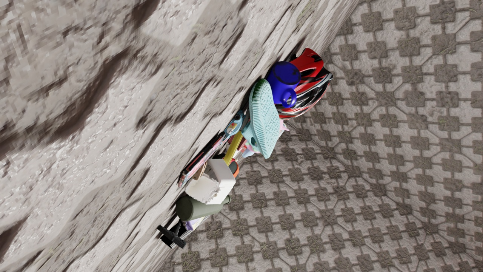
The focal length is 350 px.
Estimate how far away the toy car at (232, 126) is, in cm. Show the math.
Endpoints: (244, 113), (222, 142)
Real size ≈ 9.5 cm
Size in pixels = √((244 − 222)² + (142 − 113)²) = 36 px
Distance from the camera = focal length × real size ÷ size in pixels = 350 × 9.5 ÷ 36 = 92.4 cm
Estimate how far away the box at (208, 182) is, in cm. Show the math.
Endpoints: (223, 159), (190, 196)
Real size ≈ 13.6 cm
Size in pixels = √((223 − 190)² + (196 − 159)²) = 50 px
Distance from the camera = focal length × real size ÷ size in pixels = 350 × 13.6 ÷ 50 = 95.2 cm
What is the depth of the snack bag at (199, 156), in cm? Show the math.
Endpoints: (224, 132), (177, 184)
Real size ≈ 16.4 cm
Size in pixels = √((224 − 177)² + (184 − 132)²) = 70 px
Distance from the camera = focal length × real size ÷ size in pixels = 350 × 16.4 ÷ 70 = 82.0 cm
